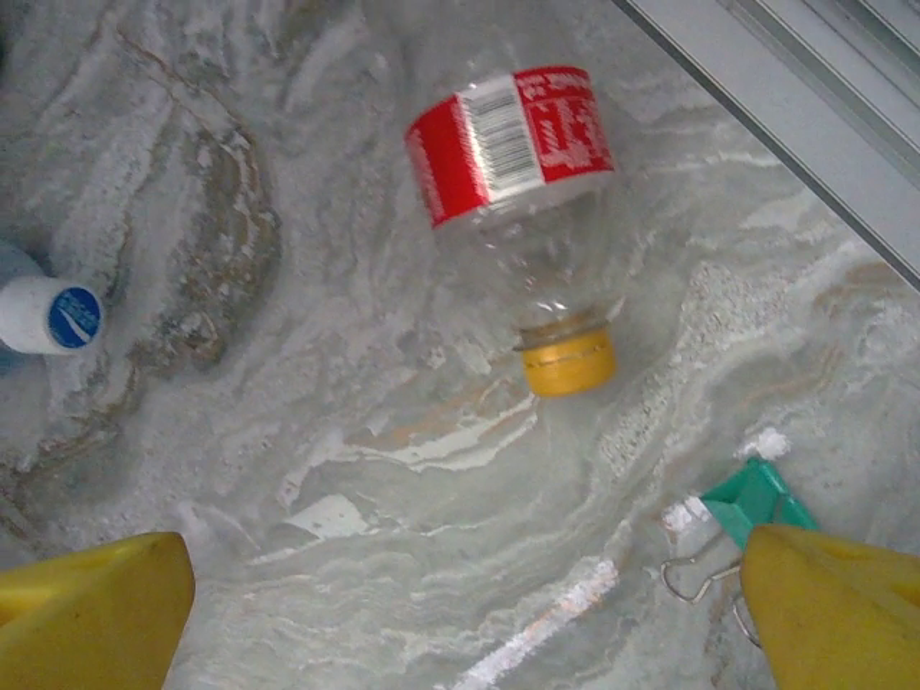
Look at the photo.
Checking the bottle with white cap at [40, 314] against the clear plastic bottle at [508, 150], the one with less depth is the clear plastic bottle.
